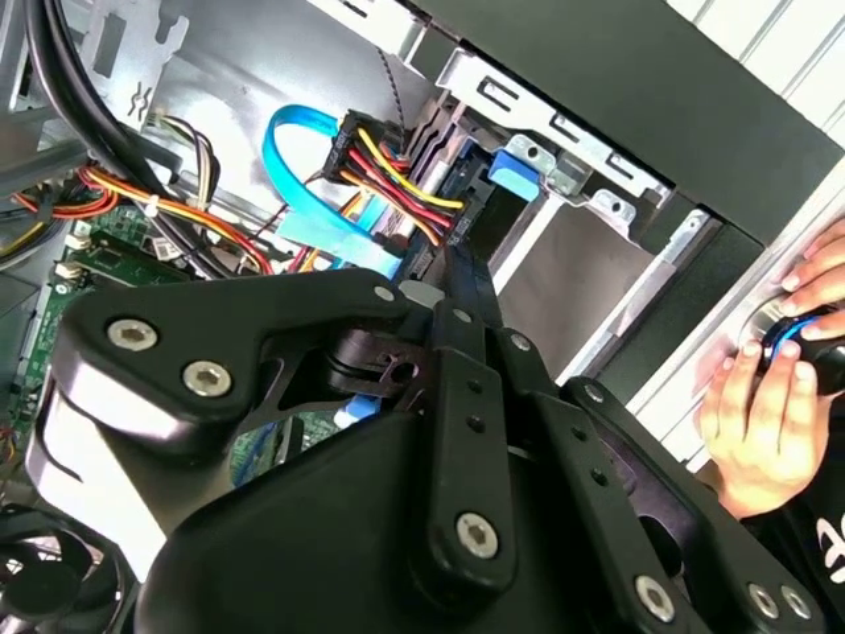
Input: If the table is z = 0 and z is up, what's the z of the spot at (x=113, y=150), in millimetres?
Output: 101
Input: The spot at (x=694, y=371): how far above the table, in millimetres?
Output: 0
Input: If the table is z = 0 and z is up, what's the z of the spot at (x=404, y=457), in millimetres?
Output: 266
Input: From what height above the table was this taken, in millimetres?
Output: 327
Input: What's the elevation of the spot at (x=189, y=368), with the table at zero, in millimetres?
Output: 266
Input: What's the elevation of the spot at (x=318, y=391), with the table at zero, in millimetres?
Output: 235
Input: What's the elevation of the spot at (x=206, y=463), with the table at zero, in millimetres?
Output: 271
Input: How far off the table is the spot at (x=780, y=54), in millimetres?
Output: 0
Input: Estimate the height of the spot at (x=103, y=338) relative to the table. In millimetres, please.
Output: 265
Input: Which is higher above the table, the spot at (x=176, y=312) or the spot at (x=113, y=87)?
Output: spot at (x=176, y=312)
